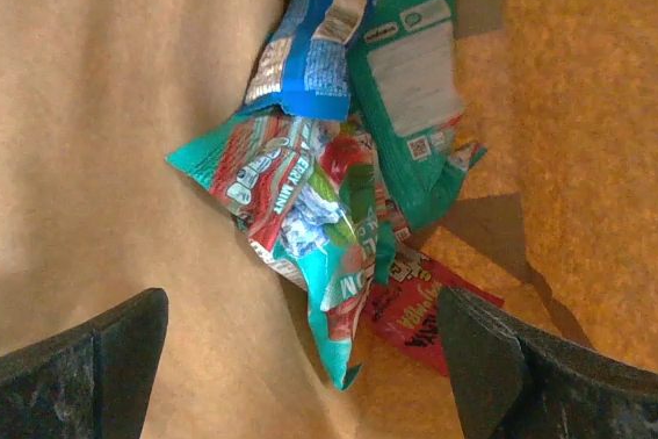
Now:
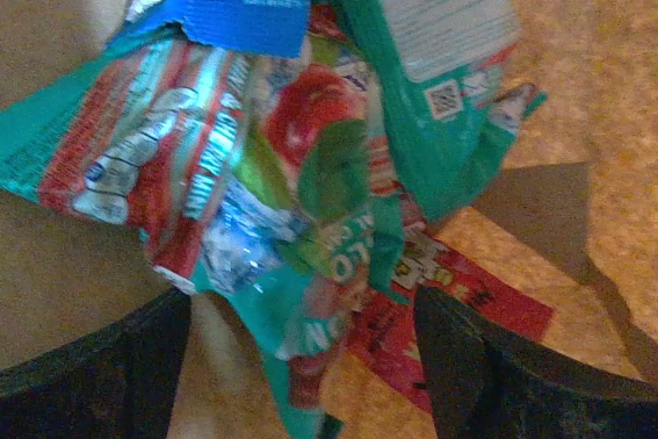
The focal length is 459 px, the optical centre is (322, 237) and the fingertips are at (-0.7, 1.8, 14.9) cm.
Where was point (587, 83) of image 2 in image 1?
[513, 140]
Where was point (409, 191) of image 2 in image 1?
[398, 205]
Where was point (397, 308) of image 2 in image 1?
[392, 293]
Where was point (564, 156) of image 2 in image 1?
[503, 189]
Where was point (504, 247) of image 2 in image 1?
[468, 257]
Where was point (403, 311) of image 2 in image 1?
[396, 296]
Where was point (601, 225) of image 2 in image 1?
[531, 236]
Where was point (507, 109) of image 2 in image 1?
[460, 155]
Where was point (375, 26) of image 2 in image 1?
[376, 103]
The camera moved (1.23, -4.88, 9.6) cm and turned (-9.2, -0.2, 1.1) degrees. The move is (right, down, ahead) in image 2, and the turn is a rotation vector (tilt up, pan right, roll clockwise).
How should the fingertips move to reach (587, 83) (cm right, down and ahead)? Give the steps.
Match in image 1: (513, 140)
Lens distortion: small
Corrected for the turn = (513, 140) rotated by (9.2, 0.2, -1.1) degrees = (522, 55)
Disparity in x = 522 − 587 = -65 px
Pixels from centre = 522 − 322 = 200 px
Depth = (focal length × move right − pixels from centre × move ahead) ÷ disparity = (459 × 1.23 − 200 × 9.6) ÷ (-65) = (564.57 − 1920) ÷ (-65) = -1355.43 ÷ (-65) = 20.9 cm
Right of the camera ≈ 12.3 cm
Down from the camera ≈ -7.2 cm
Offset = (right, down, depth) − fingertips = (12.3, -7.2, 20.9) − (-0.7, 1.8, 14.9) = (13.0, -9.0, 6.0) cm
Between the fingers? no
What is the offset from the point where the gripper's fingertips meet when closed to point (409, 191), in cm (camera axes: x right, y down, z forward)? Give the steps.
Match in image 1: (398, 205)
Lens distortion: small
Corrected for the turn = (398, 205) rotated by (9.2, 0.2, -1.1) degrees = (400, 128)
Disparity in y = 128 − 191 = -63 px
Pixels from centre = 128 − 237 = -109 px
Depth = (focal length × move down − pixels from centre × move ahead) ÷ disparity = (459 × (-4.88) − (-109) × 9.6) ÷ (-63) = (-2239.92 − (-1046.4)) ÷ (-63) = -1193.52 ÷ (-63) = 18.9 cm
Right of the camera = (x − centre x) × depth ÷ focal length = (409 − 322) × 18.9 ÷ 459 = 3.6 cm
Down from the camera = (y − centre y) × depth ÷ focal length = (191 − 237) × 18.9 ÷ 459 = -1.9 cm
Offset = (right, down, depth) − fingertips = (3.6, -1.9, 18.9) − (-0.7, 1.8, 14.9) = (4.3, -3.7, 4.0) cm
Between the fingers? no
